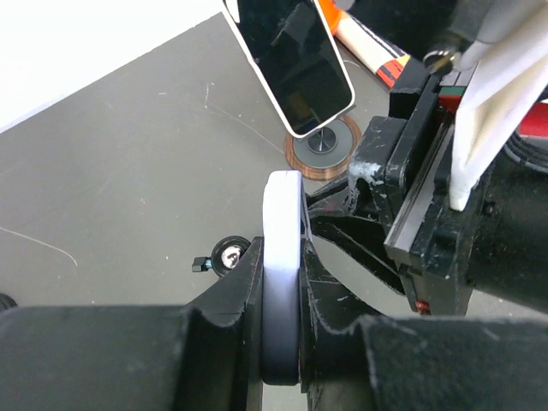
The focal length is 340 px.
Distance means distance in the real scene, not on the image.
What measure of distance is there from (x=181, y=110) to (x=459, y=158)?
44.4 cm

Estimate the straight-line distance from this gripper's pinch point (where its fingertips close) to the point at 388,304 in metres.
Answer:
0.23

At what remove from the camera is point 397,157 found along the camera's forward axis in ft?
0.30

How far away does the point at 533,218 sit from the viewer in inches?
3.72

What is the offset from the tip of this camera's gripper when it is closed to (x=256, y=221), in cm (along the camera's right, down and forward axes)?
(-2.7, -0.1, 24.4)

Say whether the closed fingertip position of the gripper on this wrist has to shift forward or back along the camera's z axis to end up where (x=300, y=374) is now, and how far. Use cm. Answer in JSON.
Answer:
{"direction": "back", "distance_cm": 5.0}

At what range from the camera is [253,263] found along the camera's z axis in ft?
0.37

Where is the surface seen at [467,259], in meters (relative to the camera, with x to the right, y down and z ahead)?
(0.060, 0.017, 0.105)

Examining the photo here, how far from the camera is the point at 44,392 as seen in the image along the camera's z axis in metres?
0.03

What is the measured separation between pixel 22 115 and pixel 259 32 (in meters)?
0.47

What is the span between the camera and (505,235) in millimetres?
99

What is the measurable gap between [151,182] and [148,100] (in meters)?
0.14

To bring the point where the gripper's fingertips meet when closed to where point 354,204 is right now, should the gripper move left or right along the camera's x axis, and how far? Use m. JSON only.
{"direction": "right", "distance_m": 0.027}

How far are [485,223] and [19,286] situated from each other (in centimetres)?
52.4

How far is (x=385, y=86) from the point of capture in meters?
0.41

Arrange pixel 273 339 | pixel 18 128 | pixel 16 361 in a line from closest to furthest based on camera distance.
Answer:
1. pixel 16 361
2. pixel 273 339
3. pixel 18 128

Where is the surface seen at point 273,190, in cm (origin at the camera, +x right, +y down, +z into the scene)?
(-0.2, -0.5, 11.7)

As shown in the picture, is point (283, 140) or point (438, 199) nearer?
point (438, 199)

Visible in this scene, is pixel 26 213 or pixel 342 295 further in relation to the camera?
pixel 26 213

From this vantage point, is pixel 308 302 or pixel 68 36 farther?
pixel 68 36

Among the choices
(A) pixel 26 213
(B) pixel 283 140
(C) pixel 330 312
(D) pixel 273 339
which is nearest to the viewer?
(C) pixel 330 312

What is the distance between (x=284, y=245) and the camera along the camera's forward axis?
10.9cm

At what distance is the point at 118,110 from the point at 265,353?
0.49 meters

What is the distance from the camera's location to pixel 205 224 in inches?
15.94

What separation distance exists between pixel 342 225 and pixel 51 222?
440 millimetres

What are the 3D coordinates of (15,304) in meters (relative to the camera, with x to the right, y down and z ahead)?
(-0.332, 0.124, 0.418)

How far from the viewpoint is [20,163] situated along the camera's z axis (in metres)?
0.50
